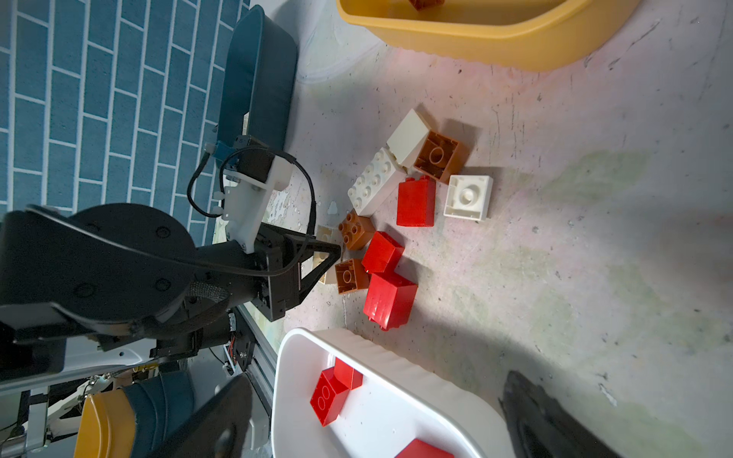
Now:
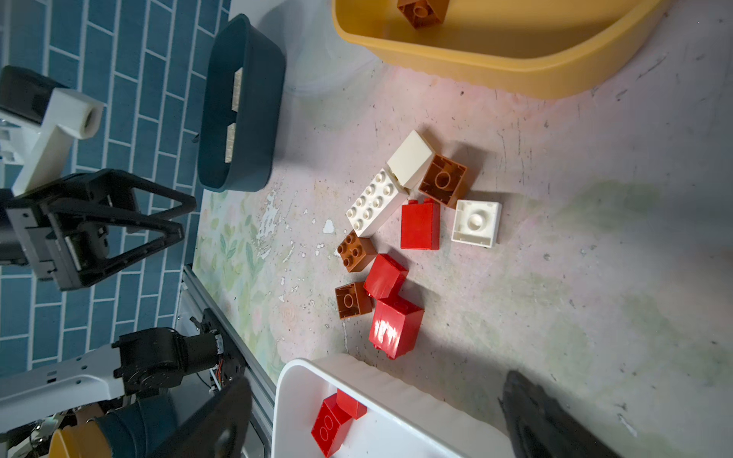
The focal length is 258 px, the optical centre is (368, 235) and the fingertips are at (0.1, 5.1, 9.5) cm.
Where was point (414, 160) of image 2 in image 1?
[411, 139]
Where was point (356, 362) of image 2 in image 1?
[353, 335]
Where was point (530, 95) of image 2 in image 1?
[524, 69]
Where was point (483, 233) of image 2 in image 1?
[474, 207]
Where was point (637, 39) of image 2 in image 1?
[628, 5]
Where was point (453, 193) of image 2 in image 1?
[446, 168]
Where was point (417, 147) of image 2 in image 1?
[414, 125]
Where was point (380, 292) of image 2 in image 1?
[376, 267]
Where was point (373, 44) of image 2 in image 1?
[370, 23]
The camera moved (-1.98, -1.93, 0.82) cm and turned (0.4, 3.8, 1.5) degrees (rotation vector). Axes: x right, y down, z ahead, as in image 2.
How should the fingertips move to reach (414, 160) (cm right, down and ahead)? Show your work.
Match in image 1: (411, 139)
Lens distortion: small
With the camera's turn undone = (411, 139) rotated by (-0.4, -3.8, -1.5) degrees = (391, 141)
Disparity in x = 391 - 414 = -23 px
Pixels from centre = 391 - 368 = 23 px
Depth = (focal length * move right - pixels from centre * move ahead) / disparity = (258 * (-1.98) - 23 * 0.82) / (-23) = (-510.84 - 18.86) / (-23) = -529.7 / (-23) = 23.0 cm
Right of the camera ~ 4.1 cm
Down from the camera ~ -6.2 cm
Offset = (right, down, depth) - fingertips = (4.1, -6.2, 23.0) - (0.1, 5.1, 9.5) = (4.0, -11.3, 13.5) cm
If I closed now, would that point be between the fingertips? no
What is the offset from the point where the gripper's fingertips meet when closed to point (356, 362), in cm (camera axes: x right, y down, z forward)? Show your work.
Match in image 1: (353, 335)
Lens distortion: small, but non-square pixels can throw off triangulation
Depth by eye ~ 26.8 cm
Right of the camera ~ -1.3 cm
Down from the camera ~ 12.2 cm
Offset = (right, down, depth) - fingertips = (-1.3, 12.2, 26.8) - (0.1, 5.1, 9.5) = (-1.4, 7.1, 17.3) cm
If I closed now, would that point be between the fingertips? no
